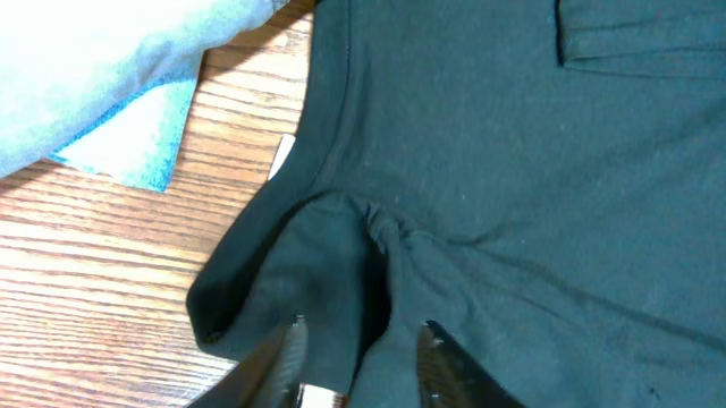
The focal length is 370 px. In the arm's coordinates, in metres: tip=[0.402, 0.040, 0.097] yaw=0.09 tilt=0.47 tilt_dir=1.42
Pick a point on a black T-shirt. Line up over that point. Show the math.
Black T-shirt: at (512, 170)
Where the gripper would land: (338, 268)
Offset right in the image ~ 0.099 m
Offset up in the image ~ 0.055 m
Image right, in the arm's axes = (cos(yaw), sin(yaw)) = (cos(0.09), sin(0.09)) = (0.996, 0.090)
Image up, in the arm's axes = (-sin(yaw), cos(yaw)) = (-0.090, 0.996)
Move = offset right * image right + offset up * image up = 0.099 * (0.996, 0.090) + 0.055 * (-0.090, 0.996) = (0.094, 0.064) m
Target = tip + move = (0.402, 0.040) + (0.094, 0.064) = (0.496, 0.104) m
Length of the move = sqrt(0.094**2 + 0.064**2) = 0.114 m
Lined up already (within 0.02 m)? 0.114 >= 0.02, so no
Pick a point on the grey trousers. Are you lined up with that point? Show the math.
Grey trousers: at (102, 78)
Where the gripper would land: (338, 268)
Offset right in the image ~ -0.088 m
Offset up in the image ~ 0.078 m
Image right, in the arm's axes = (cos(yaw), sin(yaw)) = (cos(0.09), sin(0.09)) = (0.996, 0.090)
Image up, in the arm's axes = (-sin(yaw), cos(yaw)) = (-0.090, 0.996)
Move = offset right * image right + offset up * image up = -0.088 * (0.996, 0.090) + 0.078 * (-0.090, 0.996) = (-0.095, 0.070) m
Target = tip + move = (0.402, 0.040) + (-0.095, 0.070) = (0.307, 0.110) m
Length of the move = sqrt((-0.095)**2 + 0.070**2) = 0.118 m
Lined up (within 0.02 m)? 0.118 >= 0.02, so no
